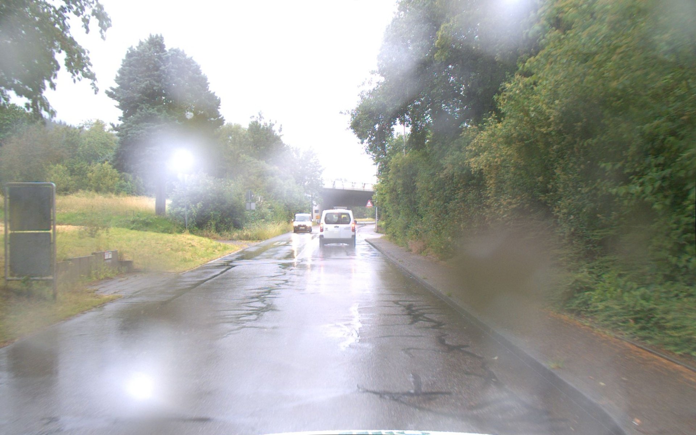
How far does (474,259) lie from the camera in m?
14.5

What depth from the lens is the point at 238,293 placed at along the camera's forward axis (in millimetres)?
11908

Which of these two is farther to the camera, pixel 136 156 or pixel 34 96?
pixel 136 156

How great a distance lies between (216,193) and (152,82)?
29.7ft

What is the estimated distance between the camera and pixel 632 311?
22.2 feet

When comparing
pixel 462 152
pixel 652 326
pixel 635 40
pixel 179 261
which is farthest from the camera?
pixel 179 261

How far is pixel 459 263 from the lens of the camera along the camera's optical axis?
1565 cm

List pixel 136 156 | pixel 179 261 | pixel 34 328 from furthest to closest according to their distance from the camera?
pixel 136 156 > pixel 179 261 > pixel 34 328

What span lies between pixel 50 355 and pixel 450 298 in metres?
7.19

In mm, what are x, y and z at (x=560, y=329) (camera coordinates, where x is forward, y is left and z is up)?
(7292, -2583, -1369)

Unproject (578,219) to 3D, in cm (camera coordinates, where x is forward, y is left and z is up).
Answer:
(954, -366, -9)

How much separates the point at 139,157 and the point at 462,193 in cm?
2819

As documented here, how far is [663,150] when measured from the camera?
7371mm

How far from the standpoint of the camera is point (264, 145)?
79.3 m

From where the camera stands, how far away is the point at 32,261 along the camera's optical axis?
10.5 metres

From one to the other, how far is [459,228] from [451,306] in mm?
7707

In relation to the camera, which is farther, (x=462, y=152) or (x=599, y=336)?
(x=462, y=152)

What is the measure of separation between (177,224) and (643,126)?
32576 mm

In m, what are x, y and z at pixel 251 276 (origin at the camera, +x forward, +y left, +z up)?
(15.39, 2.68, -1.56)

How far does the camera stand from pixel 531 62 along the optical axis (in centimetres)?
688

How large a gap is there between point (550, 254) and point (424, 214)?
1427 centimetres

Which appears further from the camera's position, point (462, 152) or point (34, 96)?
point (462, 152)

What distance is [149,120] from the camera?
38500 mm
